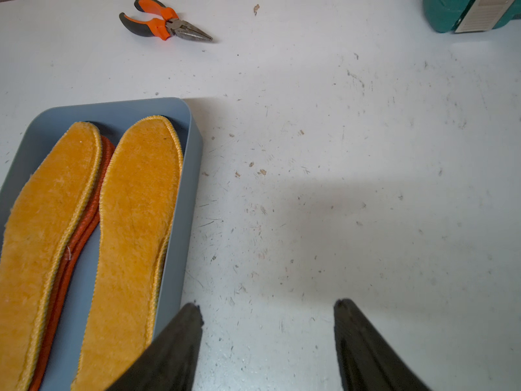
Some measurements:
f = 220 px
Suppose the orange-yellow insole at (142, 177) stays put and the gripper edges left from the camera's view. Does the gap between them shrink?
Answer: Yes
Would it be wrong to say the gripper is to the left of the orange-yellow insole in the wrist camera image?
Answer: Yes
